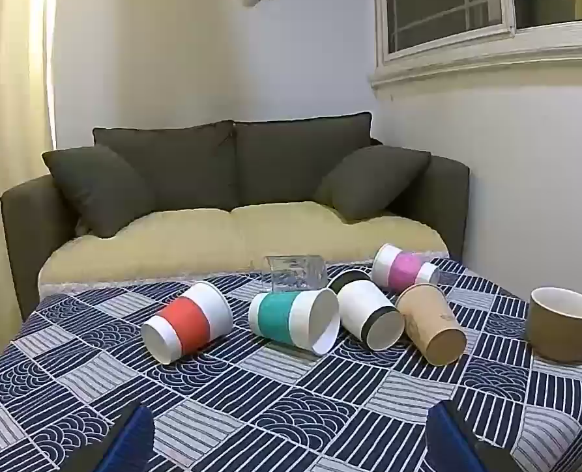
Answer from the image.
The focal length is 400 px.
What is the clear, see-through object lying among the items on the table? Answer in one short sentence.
It is a clear container that looks like a glass or plastic cup.

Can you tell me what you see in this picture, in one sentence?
Several paper cups and a clear container lie on a table with a navy and white patterned cloth, with another cup standing at the right and a dark sofa behind.

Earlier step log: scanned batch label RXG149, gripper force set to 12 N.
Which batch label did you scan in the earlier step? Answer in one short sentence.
The batch label I scanned was RXG149.

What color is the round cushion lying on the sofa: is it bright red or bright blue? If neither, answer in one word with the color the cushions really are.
Grey

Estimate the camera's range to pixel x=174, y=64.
Its depth is about 1.515 m.

